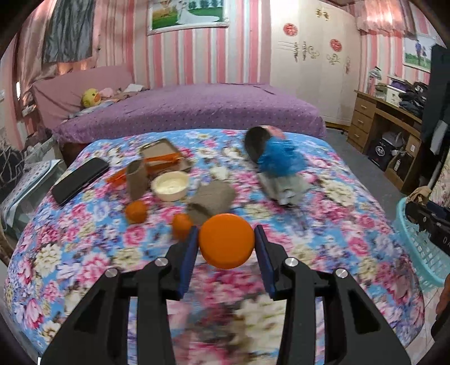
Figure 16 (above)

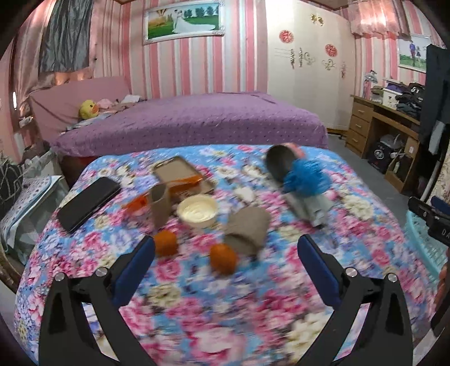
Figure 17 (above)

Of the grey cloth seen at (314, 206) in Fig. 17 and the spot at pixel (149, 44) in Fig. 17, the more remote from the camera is the spot at pixel (149, 44) in Fig. 17.
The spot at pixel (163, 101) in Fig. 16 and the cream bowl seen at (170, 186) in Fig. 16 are 1047 mm apart.
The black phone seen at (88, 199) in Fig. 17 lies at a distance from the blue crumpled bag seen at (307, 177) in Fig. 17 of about 391 mm.
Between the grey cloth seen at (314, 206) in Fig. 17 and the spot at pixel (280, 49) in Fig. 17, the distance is 2429 mm.
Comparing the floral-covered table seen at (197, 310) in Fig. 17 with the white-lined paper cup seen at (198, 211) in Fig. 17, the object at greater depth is the white-lined paper cup.
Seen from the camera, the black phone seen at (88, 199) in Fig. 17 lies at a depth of 262 mm.
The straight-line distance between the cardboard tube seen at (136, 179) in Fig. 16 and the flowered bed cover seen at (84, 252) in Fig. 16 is 137 mm.
